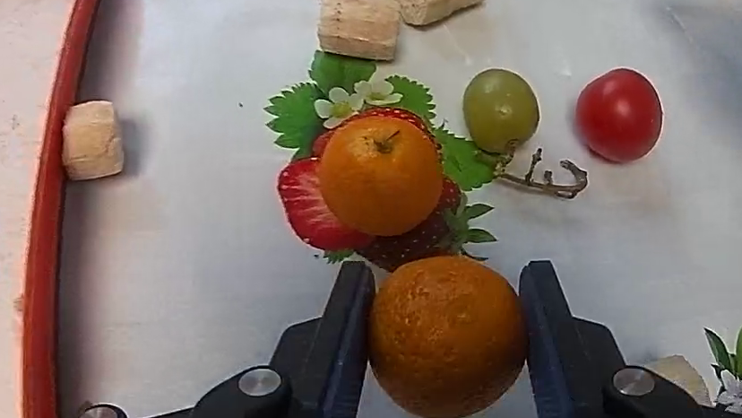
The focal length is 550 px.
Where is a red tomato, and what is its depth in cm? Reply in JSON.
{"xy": [618, 108], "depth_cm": 18.3}
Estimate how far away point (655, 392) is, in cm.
7.5
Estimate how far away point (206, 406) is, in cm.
7.1
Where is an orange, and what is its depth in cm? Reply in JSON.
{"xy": [444, 330], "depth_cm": 10.1}
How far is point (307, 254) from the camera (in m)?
0.16
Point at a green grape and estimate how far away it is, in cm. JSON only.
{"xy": [499, 103], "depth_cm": 17.8}
